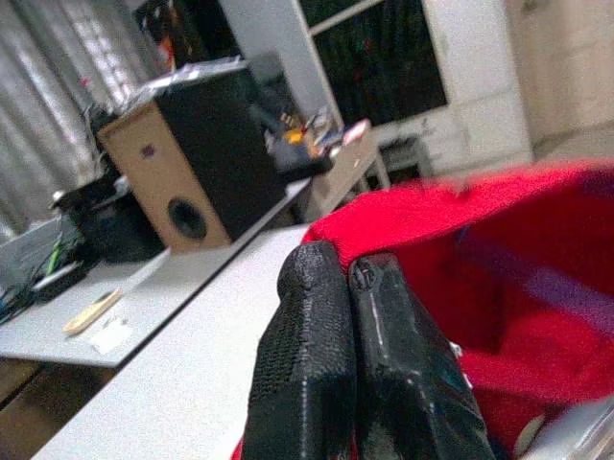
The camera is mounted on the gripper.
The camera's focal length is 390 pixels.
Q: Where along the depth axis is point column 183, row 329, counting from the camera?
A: 61.9 centimeters
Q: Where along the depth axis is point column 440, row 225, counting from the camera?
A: 9.5 centimeters
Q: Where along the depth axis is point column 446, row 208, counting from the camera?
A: 10.2 centimeters
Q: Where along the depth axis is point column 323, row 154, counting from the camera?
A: 109.3 centimeters
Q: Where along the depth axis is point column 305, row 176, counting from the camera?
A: 111.3 centimeters
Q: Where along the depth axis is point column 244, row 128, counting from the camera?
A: 93.1 centimeters
